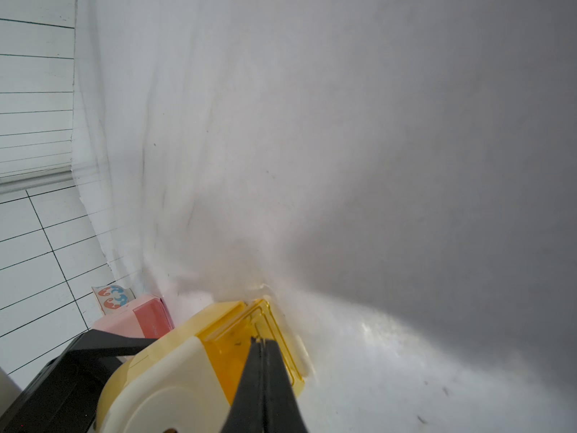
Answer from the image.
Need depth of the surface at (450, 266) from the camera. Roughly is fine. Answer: 7 cm
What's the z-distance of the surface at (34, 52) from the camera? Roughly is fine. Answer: 25 cm
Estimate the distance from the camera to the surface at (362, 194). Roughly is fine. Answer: 8 cm
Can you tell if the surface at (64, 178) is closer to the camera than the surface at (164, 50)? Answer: no
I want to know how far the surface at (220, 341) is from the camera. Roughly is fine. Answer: 11 cm
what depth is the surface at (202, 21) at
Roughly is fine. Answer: 10 cm
